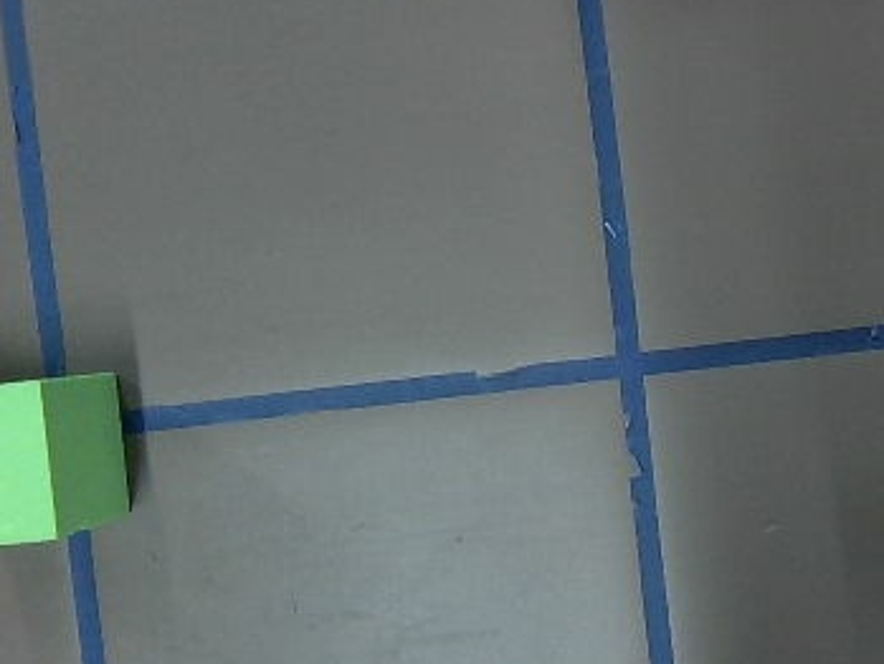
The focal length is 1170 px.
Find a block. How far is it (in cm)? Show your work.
Location: (3, 465)
Edges: (0, 386), (17, 543)
Size in the image = √((17 - 0)² + (543 - 386)²) = 158 px
True size ≈ 5.8 cm
Distance from the camera = focal length × true size / size in the image = 1170 × 5.8 / 158 = 42.9 cm
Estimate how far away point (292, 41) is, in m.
0.487
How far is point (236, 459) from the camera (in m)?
0.493
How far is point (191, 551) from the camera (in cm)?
49.5
